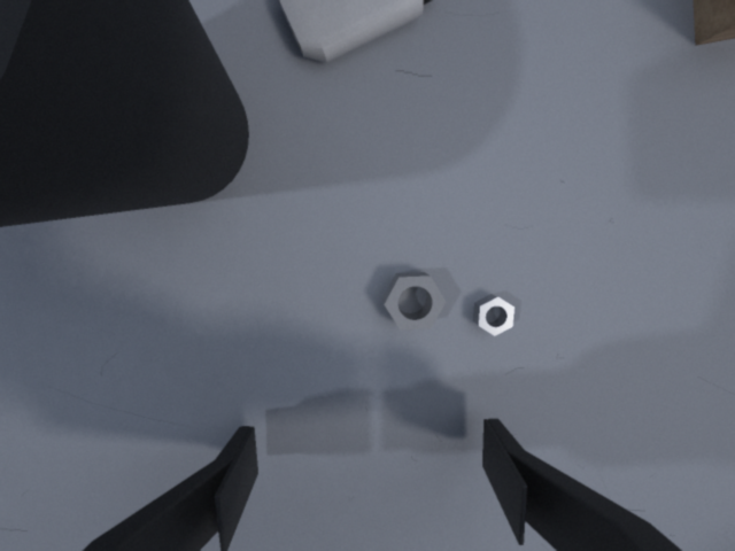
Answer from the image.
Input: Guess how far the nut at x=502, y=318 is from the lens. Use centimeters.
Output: 13.7 cm.
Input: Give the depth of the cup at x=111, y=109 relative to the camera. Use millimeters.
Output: 47 mm.
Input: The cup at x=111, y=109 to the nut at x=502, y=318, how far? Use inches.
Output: 5.1 in.
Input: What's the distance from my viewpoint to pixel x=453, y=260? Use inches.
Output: 5.4 in.
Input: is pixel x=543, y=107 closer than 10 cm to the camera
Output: No.
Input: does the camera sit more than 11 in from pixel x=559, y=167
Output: No.
